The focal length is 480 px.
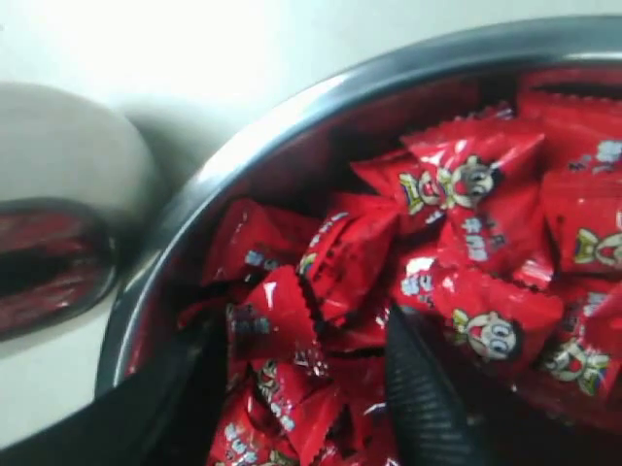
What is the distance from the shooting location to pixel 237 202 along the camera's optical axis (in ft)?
0.398

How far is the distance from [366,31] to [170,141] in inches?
2.88

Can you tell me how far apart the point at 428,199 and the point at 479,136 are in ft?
0.072

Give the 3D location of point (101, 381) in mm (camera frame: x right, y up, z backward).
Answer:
(-59, -48, -138)

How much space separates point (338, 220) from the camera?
0.413 ft

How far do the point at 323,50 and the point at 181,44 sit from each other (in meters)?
0.048

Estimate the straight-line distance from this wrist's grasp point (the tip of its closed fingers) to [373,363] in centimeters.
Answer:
2.3

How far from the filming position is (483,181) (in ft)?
0.333

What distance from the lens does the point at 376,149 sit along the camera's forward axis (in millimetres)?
120

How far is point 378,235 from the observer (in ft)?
0.394

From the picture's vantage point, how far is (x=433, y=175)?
0.351 feet

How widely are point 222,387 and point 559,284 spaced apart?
82mm

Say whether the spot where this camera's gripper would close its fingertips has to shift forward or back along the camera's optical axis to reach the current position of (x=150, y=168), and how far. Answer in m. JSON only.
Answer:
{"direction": "forward", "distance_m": 0.022}

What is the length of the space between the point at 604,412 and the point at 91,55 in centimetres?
18.1

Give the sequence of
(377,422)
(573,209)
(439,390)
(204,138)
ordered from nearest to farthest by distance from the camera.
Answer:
(439,390) → (573,209) → (377,422) → (204,138)

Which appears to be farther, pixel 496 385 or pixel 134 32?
pixel 134 32

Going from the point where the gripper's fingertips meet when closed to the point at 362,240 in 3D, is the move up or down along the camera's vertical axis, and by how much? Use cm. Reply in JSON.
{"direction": "up", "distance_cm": 2.5}

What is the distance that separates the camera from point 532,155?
0.099 meters

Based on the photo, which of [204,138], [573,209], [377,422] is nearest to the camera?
[573,209]

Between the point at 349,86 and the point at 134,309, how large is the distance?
82 millimetres

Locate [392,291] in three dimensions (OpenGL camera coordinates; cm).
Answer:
(2.2, -2.1, -12.7)

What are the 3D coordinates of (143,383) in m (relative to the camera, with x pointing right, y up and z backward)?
(-0.028, -0.029, -0.081)

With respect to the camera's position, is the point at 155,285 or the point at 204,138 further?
the point at 204,138

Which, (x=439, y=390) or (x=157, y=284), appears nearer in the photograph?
(x=439, y=390)

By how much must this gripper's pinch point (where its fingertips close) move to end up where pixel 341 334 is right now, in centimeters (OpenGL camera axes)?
(0.9, -0.1, -1.1)

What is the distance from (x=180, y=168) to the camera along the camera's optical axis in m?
0.161

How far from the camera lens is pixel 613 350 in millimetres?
103
